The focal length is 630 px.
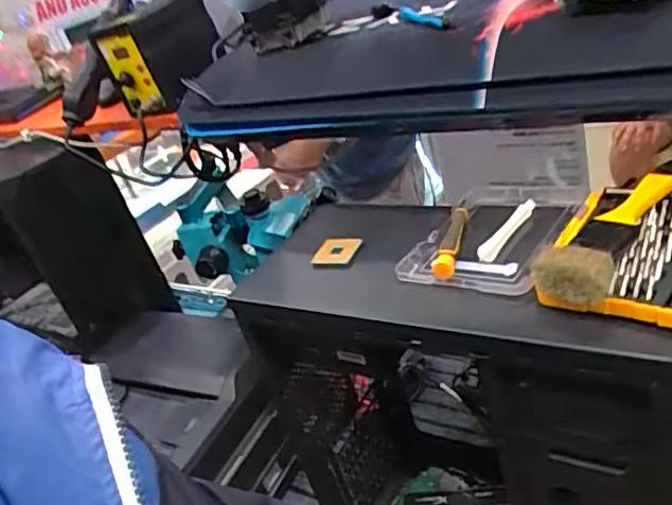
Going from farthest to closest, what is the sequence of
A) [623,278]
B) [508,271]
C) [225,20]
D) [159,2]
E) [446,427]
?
[159,2] → [225,20] → [446,427] → [508,271] → [623,278]

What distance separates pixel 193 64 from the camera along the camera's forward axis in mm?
1148

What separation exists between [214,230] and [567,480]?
81.6 centimetres

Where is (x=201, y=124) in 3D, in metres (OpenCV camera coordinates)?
(-0.178, -0.170, 0.834)

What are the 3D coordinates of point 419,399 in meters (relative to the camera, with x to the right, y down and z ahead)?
(0.136, 0.240, 1.025)

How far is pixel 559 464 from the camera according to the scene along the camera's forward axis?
19.80 inches

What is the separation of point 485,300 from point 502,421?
106 mm

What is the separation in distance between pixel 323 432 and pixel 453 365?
0.331 meters

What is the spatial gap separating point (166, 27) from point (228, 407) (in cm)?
73.5

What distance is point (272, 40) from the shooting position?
80.6 cm

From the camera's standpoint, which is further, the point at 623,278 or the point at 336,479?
the point at 336,479

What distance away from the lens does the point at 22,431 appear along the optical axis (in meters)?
0.229

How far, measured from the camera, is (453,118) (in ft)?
1.967

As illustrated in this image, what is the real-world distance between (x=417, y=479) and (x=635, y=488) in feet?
1.303

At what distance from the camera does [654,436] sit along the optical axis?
0.432 metres

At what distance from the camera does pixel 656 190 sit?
483mm

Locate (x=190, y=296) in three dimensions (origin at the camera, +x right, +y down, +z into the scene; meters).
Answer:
(-0.367, 0.111, 1.577)

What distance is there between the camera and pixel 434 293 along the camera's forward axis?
1.648 ft

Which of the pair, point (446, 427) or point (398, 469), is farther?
point (446, 427)

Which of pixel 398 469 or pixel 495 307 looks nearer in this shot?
pixel 495 307

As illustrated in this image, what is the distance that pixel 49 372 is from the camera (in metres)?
0.260

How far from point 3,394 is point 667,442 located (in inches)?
16.17

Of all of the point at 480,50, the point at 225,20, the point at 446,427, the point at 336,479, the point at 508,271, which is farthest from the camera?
the point at 225,20
